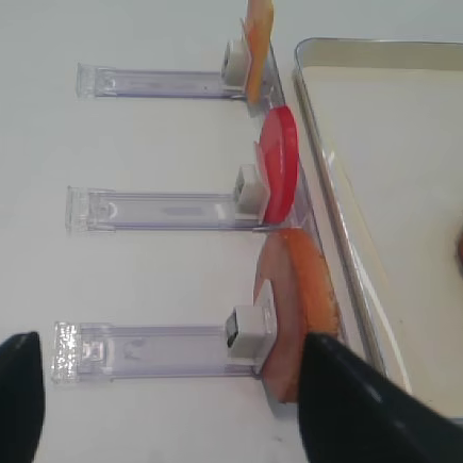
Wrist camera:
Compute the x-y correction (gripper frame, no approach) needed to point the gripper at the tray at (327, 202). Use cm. It's 12.9 cm right and 6.0 cm down.
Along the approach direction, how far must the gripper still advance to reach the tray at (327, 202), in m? 0.292 m in the pointing direction.
